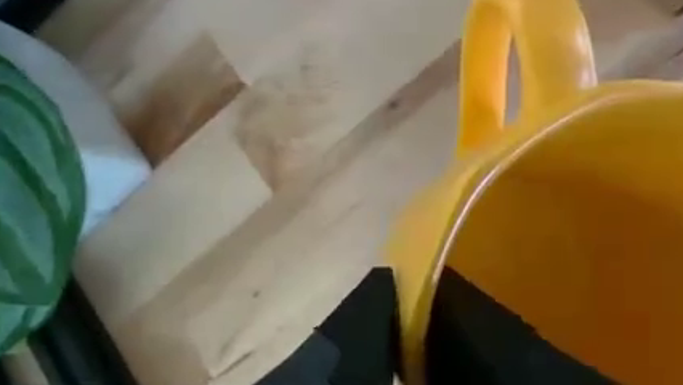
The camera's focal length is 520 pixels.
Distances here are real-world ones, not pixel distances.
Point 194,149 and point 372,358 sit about 17.4 centimeters from each other.
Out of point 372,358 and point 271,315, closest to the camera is point 372,358.
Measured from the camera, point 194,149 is 22.2 centimeters away.
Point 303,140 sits 21.2 centimeters from the camera.
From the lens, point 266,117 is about 21.6 centimeters away.
